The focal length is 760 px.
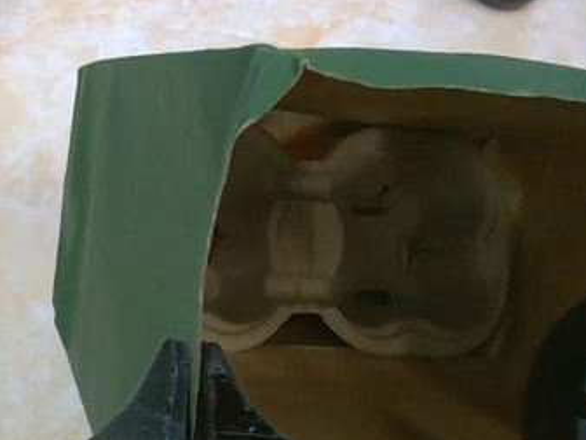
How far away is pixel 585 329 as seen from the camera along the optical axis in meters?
0.185

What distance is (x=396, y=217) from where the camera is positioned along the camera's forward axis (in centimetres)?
34.1

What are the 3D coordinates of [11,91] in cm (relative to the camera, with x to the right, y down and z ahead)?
(-17.3, -7.9, 44.9)

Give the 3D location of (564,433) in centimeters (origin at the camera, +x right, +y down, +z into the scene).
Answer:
(6.1, 4.9, 17.8)

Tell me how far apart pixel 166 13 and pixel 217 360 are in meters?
0.405

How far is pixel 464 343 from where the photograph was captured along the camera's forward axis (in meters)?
0.331

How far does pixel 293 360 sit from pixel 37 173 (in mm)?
198

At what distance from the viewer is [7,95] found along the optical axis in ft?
1.465

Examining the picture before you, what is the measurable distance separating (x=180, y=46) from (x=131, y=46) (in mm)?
31

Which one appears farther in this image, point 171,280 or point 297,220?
point 297,220

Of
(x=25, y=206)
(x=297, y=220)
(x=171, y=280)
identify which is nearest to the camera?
(x=171, y=280)

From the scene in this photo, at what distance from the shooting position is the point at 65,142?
43.9cm

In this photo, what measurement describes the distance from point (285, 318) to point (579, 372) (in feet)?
0.553

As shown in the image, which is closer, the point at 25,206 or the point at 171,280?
the point at 171,280

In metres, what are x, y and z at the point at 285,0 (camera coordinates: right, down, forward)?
(-0.008, -0.147, 0.522)

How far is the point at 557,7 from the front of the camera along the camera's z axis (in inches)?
22.18

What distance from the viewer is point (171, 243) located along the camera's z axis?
151 millimetres

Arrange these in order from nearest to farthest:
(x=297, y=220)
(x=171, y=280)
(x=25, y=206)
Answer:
1. (x=171, y=280)
2. (x=297, y=220)
3. (x=25, y=206)

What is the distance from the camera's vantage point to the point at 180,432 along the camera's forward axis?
0.327 ft

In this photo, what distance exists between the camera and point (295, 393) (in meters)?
0.306

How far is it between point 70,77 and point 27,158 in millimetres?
64

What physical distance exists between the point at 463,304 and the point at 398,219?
46mm
